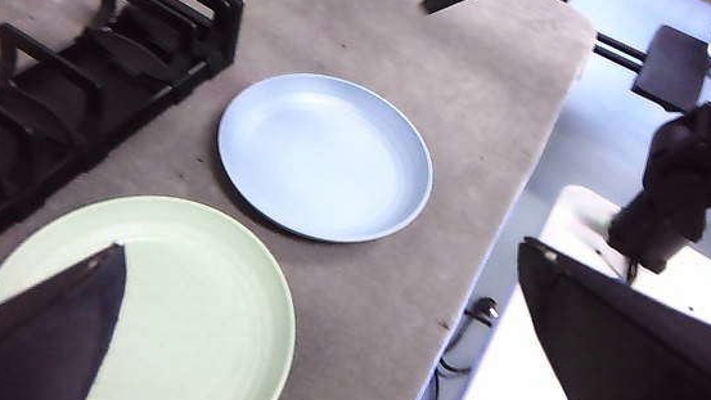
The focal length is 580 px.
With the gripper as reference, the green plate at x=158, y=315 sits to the left.
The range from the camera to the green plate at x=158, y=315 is 41.1 cm.
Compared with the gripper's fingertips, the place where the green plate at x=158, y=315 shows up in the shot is lower.
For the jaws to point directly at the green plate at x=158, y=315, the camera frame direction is down.
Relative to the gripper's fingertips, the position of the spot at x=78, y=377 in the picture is lower.
